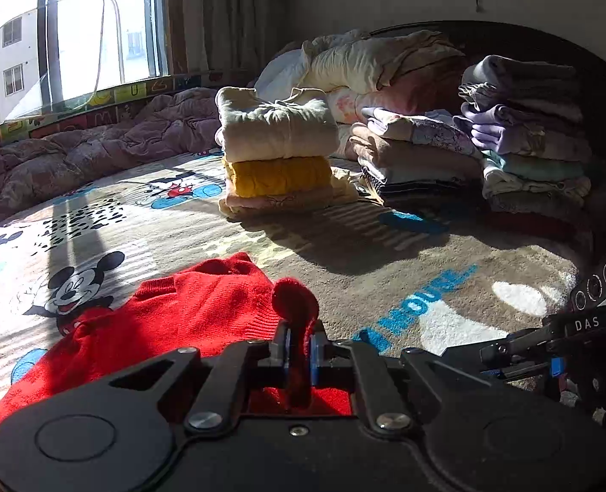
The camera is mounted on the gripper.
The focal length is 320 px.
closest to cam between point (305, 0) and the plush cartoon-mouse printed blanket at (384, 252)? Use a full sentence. Of point (305, 0) and the plush cartoon-mouse printed blanket at (384, 252), the lower depth value goes to the plush cartoon-mouse printed blanket at (384, 252).
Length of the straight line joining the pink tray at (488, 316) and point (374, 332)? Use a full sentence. The camera can't see the pink tray from here.
